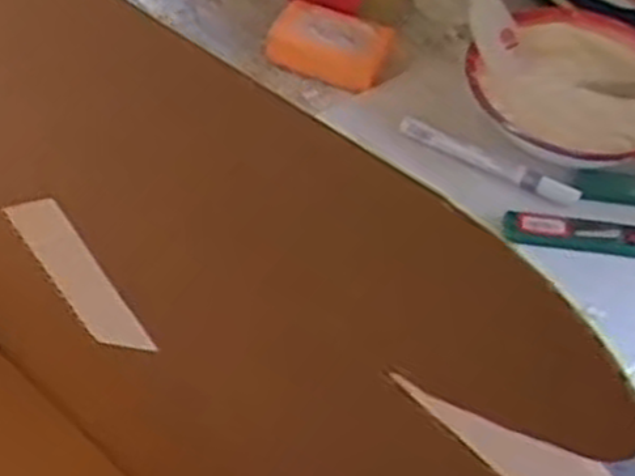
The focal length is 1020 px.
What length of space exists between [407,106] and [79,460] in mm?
378

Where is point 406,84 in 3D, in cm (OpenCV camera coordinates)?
(7.0, -12.2, 81.6)

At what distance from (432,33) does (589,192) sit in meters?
0.206

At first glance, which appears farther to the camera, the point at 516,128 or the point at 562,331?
the point at 516,128

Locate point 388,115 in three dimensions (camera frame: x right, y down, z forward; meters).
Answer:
(0.054, -0.094, 0.787)

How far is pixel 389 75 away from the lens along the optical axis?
82.9 cm

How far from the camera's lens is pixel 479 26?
0.772 metres

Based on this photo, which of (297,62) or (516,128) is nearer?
(516,128)

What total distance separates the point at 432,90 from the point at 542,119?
4.25 inches

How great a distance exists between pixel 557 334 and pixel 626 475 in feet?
4.310

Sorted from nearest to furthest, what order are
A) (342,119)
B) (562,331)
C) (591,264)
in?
(562,331)
(591,264)
(342,119)

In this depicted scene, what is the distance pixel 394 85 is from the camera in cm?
81.0

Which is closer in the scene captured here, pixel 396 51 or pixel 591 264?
pixel 591 264

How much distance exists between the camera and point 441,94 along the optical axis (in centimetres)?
82.4

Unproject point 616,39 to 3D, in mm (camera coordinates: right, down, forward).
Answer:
(232, -155, 812)

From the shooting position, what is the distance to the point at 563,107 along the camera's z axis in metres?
0.761

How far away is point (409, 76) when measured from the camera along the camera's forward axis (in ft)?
2.724

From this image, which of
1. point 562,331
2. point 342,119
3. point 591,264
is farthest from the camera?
point 342,119

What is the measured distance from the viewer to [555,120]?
753 millimetres

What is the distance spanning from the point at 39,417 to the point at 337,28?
0.398 m

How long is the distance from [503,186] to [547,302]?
21.27 inches

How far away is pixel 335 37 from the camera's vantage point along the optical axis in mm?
817

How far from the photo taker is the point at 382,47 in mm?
830
